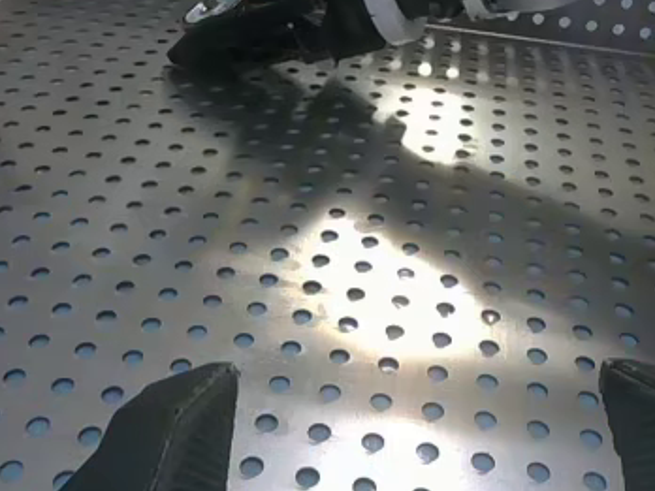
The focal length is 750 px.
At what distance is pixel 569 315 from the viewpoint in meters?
0.247

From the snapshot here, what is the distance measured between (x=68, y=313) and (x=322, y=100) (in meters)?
0.175

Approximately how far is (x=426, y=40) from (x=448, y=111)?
0.281 feet

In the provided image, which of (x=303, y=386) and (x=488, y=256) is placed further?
(x=488, y=256)

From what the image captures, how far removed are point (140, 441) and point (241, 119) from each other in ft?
0.917

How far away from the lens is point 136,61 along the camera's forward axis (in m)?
0.386

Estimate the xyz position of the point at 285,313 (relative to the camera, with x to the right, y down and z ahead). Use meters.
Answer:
(-0.014, 0.022, 0.240)

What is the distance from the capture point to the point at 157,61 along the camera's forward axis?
388 mm

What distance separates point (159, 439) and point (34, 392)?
149 mm

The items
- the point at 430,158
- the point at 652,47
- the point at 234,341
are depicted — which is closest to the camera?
the point at 234,341

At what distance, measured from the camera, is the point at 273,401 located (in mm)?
210

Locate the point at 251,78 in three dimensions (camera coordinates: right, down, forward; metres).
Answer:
(-0.038, -0.083, 0.379)

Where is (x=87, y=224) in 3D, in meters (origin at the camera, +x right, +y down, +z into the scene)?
(-0.088, -0.007, 0.274)

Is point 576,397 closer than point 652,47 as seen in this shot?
Yes

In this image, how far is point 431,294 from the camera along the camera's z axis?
0.251 m

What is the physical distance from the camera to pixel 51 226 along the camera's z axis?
27.2 centimetres

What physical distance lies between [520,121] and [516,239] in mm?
97

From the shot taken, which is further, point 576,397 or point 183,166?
point 183,166

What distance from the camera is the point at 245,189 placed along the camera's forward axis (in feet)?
0.978

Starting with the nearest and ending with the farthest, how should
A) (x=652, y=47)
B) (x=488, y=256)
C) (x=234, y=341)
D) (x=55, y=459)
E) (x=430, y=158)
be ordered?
(x=55, y=459) → (x=234, y=341) → (x=488, y=256) → (x=430, y=158) → (x=652, y=47)

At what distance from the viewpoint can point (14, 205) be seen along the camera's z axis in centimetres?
28.2

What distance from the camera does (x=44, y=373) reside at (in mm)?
215

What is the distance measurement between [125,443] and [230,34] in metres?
0.310
